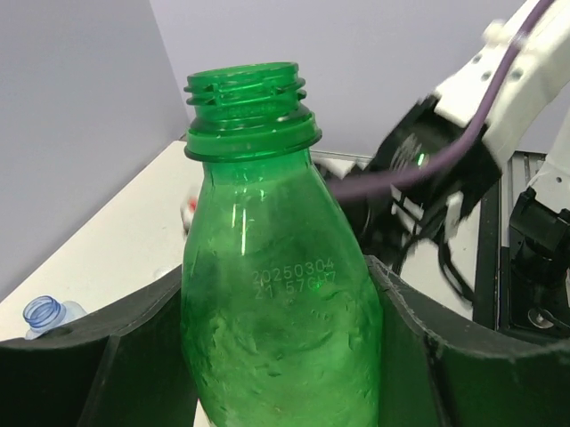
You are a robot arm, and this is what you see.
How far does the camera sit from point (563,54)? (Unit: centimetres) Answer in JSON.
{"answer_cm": 25.2}

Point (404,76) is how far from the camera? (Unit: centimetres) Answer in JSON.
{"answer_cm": 72.4}

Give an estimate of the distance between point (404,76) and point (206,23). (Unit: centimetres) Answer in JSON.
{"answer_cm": 42.4}

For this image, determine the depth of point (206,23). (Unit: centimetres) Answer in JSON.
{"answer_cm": 81.2}

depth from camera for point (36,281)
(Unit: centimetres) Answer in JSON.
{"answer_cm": 66.2}

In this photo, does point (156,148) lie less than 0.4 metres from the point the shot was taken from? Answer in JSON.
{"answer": false}

